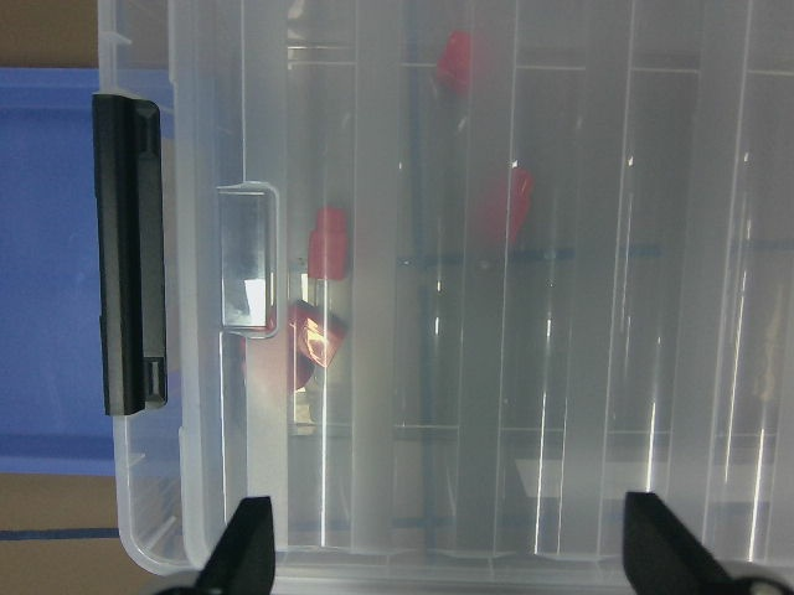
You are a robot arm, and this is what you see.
| the lid @ <329, 242> in-plane fingertip correction | Left by 2.0 inches and up by 2.8 inches |
| the lid @ <329, 242> forward distance from tips along the gripper's pointing direction | 5.7 inches |
